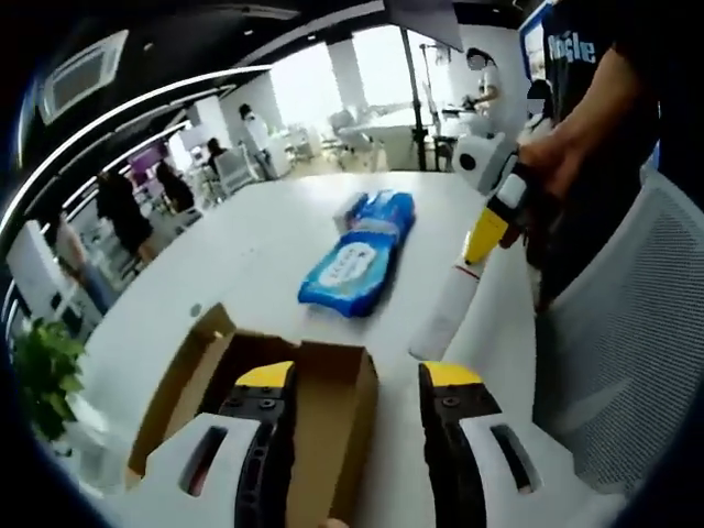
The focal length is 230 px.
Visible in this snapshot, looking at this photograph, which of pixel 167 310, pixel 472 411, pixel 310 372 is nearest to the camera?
pixel 472 411

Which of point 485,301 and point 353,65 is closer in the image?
point 485,301

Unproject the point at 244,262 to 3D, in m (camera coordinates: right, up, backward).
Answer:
(-0.273, 0.001, -0.505)

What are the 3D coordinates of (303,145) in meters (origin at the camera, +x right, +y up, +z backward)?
(-1.144, 2.351, -4.170)

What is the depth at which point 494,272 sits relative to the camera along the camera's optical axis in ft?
1.11

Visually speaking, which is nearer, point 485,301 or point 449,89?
point 485,301

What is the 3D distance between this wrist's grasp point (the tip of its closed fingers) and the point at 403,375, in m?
0.16

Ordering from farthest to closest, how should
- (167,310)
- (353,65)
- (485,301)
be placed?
(353,65), (167,310), (485,301)

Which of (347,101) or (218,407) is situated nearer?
(218,407)

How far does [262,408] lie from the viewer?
0.07m

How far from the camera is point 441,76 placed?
296.7 cm

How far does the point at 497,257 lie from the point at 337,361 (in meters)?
0.32

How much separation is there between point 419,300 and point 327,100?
5213 millimetres

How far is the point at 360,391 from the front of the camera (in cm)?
16.7

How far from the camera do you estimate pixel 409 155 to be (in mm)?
2064

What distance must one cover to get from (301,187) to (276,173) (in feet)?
11.04

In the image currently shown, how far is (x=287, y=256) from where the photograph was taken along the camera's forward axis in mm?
486

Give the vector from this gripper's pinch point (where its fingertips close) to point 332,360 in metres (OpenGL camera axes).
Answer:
(-0.025, -0.047, -0.094)

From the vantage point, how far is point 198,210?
2.22 m

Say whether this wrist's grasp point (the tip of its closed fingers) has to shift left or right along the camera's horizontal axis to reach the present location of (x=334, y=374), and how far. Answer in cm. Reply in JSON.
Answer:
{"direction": "left", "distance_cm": 2.6}

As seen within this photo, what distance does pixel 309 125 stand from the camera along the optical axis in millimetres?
4276

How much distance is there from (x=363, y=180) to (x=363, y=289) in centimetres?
52.3

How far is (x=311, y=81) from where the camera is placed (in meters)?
3.88

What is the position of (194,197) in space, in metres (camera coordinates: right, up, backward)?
(-2.011, 0.791, -2.221)

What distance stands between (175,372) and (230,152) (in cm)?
292.1

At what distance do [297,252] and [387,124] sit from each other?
2.00 m

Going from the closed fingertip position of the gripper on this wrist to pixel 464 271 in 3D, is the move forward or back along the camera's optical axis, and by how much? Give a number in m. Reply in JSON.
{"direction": "forward", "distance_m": 0.052}
